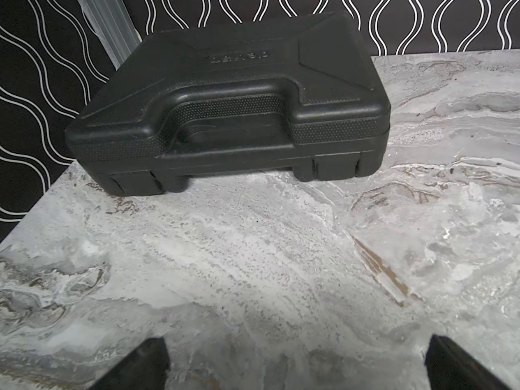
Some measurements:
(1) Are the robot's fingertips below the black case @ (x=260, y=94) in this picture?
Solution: Yes.
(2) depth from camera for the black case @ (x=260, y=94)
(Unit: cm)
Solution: 21.0 centimetres.
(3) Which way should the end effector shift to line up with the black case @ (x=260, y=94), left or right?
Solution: Left.
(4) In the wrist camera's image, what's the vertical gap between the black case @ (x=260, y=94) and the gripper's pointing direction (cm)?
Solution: Up by 6.0 centimetres.
